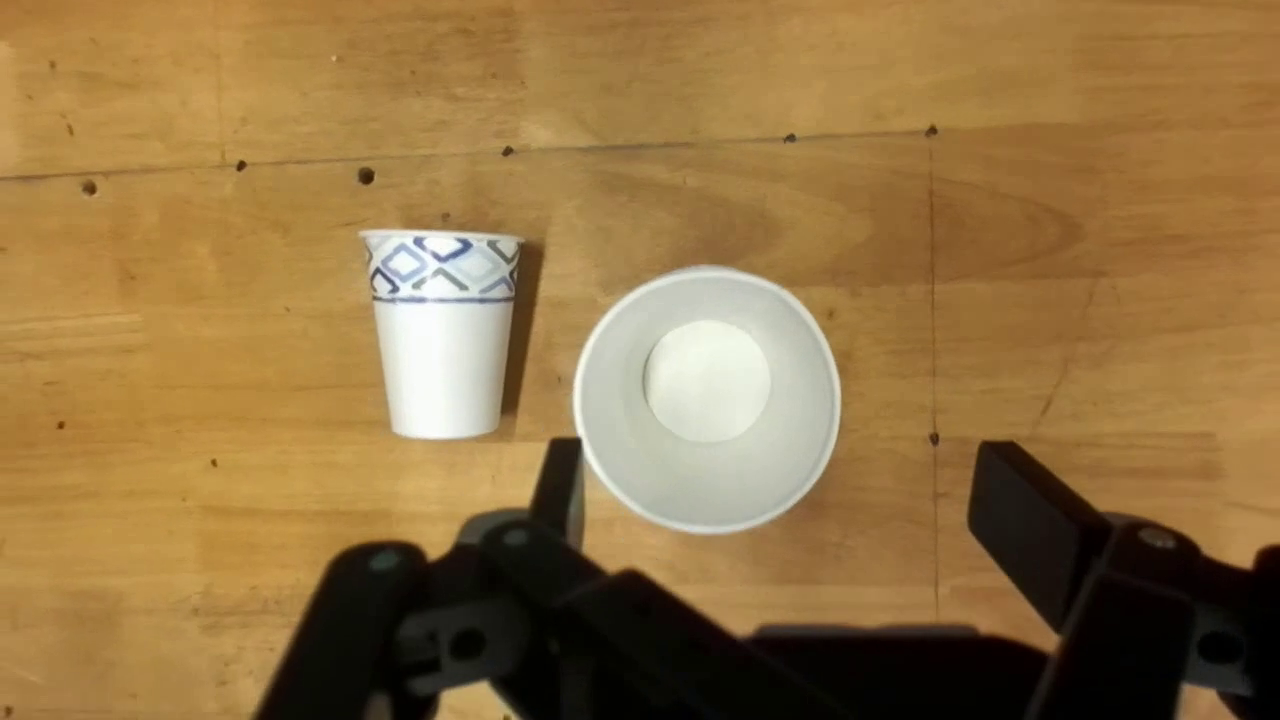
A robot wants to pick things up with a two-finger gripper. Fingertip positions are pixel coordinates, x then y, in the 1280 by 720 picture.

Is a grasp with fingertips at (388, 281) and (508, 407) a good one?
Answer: No

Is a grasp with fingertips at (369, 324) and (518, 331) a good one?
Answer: Yes

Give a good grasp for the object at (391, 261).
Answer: [[365, 335], [527, 338]]

